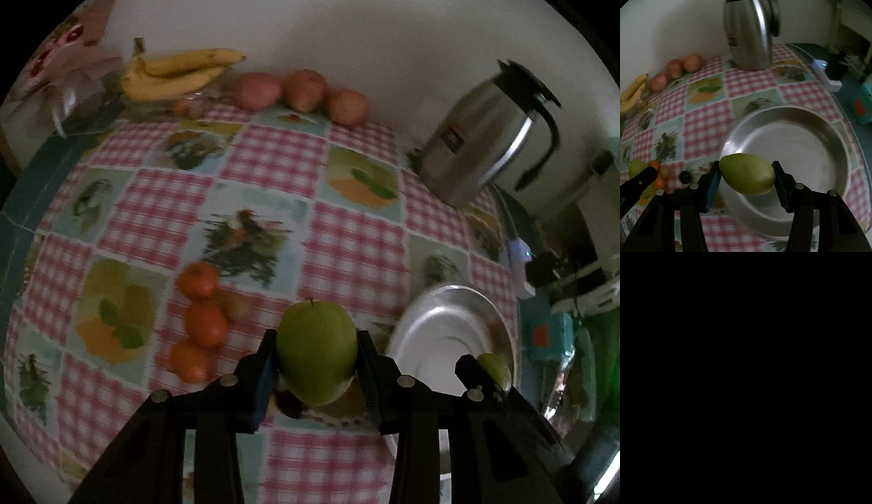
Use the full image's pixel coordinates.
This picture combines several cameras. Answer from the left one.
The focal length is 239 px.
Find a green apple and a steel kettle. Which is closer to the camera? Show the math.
Green apple: at (316, 349), depth ~ 8.9 cm
Steel kettle: at (477, 144), depth ~ 24.0 cm
Compare the depths: 8.9 < 24.0
Answer: green apple
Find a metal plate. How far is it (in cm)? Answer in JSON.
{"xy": [438, 333], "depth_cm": 25.1}
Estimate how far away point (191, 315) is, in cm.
17.1
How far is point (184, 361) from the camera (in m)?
0.158
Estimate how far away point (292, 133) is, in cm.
31.4
